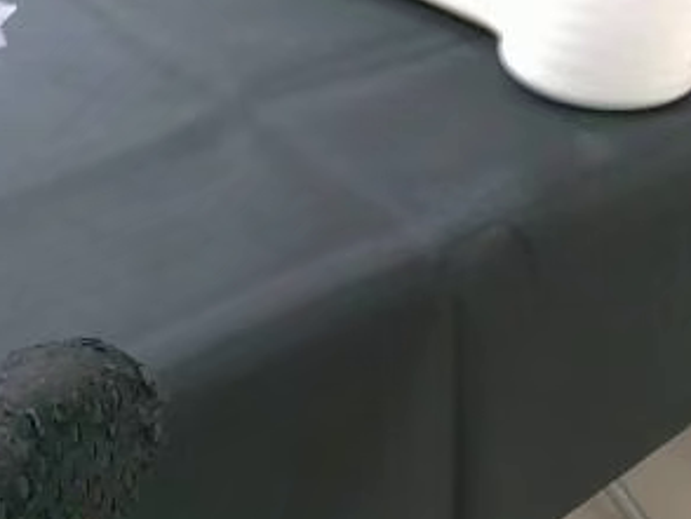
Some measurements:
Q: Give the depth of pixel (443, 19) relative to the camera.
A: 30.8 cm
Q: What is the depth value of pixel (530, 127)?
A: 25.9 cm
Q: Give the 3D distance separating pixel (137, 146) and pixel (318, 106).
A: 5.2 cm
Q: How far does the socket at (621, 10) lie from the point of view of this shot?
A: 24.2 cm
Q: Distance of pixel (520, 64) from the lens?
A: 27.1 cm
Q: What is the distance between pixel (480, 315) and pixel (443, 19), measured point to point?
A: 11.9 cm
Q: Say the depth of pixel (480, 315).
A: 23.1 cm
